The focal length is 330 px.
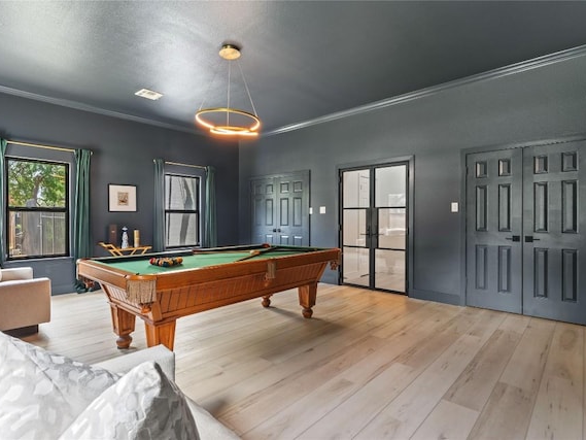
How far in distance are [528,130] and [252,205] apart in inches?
194

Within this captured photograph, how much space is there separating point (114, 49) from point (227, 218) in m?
4.14

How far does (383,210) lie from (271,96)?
2.45 m

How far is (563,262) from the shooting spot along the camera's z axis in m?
3.70

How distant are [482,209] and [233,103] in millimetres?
3824

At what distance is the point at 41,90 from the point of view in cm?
444

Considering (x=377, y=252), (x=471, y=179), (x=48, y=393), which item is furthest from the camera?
(x=377, y=252)

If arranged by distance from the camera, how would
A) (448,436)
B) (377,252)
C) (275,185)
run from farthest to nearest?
(275,185) → (377,252) → (448,436)

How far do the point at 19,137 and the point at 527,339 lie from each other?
21.9ft

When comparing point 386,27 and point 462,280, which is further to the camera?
point 462,280

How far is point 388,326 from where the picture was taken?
11.7 feet

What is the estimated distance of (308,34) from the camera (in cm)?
318

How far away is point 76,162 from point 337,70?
4.14 m

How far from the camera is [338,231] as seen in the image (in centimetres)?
572

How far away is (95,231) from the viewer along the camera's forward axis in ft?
17.2

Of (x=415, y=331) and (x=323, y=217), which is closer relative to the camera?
(x=415, y=331)

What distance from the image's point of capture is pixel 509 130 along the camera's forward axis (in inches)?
160

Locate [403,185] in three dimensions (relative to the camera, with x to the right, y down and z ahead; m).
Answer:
(1.67, -0.52, 5.02)

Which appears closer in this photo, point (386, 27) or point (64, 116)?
point (386, 27)

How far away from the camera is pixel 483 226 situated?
14.0ft

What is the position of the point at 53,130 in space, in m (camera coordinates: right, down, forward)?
(-3.61, -1.35, 4.84)

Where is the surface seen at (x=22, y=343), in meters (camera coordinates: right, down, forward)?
(-0.60, 0.28, 0.71)

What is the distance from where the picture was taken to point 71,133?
5.02 metres
